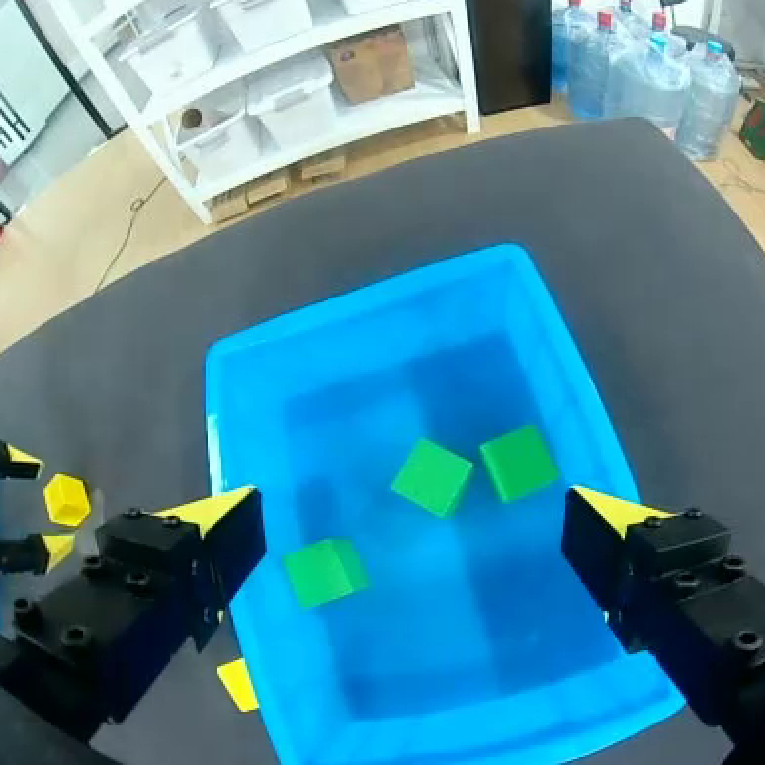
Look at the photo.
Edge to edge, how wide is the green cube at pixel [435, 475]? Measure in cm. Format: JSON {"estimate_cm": 3.1}
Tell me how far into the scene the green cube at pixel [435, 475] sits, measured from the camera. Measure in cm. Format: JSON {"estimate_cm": 19.0}
